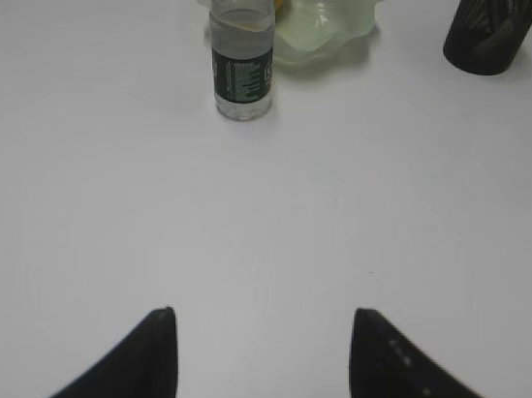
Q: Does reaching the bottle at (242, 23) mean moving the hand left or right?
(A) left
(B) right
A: A
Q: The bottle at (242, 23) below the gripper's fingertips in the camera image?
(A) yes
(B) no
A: B
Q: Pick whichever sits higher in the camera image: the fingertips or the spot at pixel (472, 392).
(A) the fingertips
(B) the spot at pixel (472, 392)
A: A
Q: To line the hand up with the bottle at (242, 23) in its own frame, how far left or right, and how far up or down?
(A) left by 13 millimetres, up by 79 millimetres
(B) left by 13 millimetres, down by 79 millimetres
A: A
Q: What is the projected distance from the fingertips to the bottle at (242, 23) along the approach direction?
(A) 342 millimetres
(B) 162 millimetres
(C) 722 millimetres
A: A
